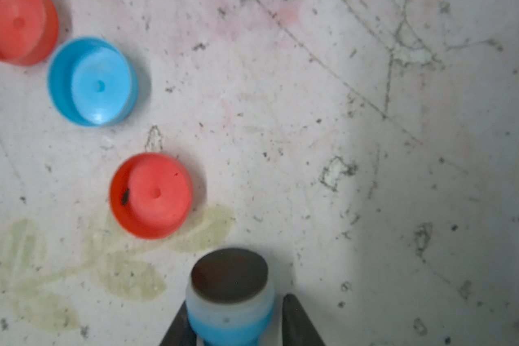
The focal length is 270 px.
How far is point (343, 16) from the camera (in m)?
0.09
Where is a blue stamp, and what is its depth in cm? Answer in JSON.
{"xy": [231, 323], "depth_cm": 7.4}
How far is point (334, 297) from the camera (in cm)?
9.8
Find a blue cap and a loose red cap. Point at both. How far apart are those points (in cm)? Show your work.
Blue cap: at (93, 81), depth: about 9.2 cm
Loose red cap: at (151, 195), depth: about 9.3 cm
Gap across the image: about 4.0 cm
Depth gap = 9.3 - 9.2 = 0.1 cm
Distance = sqrt(gap across the image^2 + depth gap^2) = sqrt(4.0^2 + 0.1^2) = 4.0 cm
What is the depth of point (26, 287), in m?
0.10
